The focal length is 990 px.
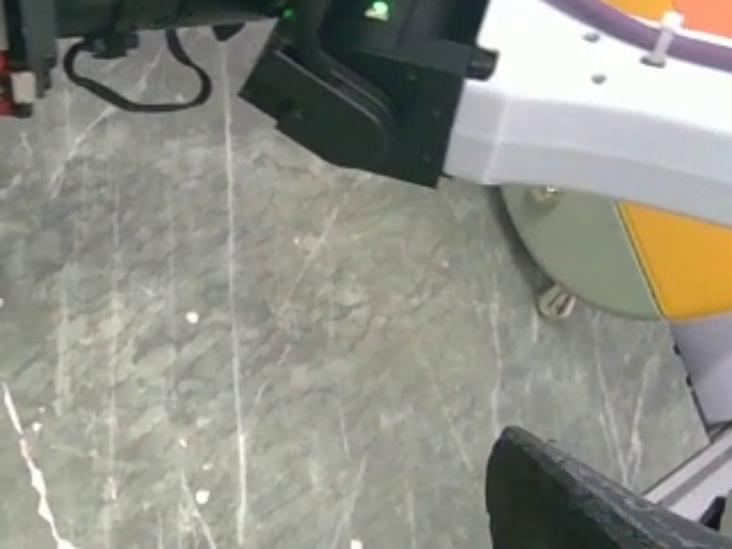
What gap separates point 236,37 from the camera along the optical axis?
1.991ft

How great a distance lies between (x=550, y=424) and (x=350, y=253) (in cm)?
20.7

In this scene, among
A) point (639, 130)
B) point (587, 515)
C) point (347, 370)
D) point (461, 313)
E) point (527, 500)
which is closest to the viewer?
point (587, 515)

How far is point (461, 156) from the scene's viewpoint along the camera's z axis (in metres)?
0.361

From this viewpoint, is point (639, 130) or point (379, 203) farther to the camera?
point (379, 203)

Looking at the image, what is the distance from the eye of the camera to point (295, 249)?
0.588 metres

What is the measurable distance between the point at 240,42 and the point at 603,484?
0.529 m

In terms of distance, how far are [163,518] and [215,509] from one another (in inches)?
1.27

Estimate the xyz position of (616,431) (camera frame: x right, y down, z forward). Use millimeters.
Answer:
(187, 120, 773)

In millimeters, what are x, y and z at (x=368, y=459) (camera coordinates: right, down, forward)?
(0, 109, 580)

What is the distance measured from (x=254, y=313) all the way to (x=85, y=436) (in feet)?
0.433

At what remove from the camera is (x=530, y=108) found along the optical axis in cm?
34.4

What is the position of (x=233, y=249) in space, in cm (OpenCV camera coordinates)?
(-7.6, -1.4, 55.3)

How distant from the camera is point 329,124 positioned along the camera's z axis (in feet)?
1.142

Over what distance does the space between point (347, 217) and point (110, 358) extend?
0.682 feet

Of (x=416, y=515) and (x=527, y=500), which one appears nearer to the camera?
(x=527, y=500)

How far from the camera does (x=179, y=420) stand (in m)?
0.493

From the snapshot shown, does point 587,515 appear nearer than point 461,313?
Yes

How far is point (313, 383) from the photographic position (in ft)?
1.858

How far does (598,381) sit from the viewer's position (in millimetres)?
777

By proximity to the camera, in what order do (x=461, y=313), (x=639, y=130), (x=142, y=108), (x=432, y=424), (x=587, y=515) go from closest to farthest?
(x=587, y=515) < (x=639, y=130) < (x=142, y=108) < (x=432, y=424) < (x=461, y=313)

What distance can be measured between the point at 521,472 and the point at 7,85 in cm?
21.3

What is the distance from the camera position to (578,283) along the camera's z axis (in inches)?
27.67
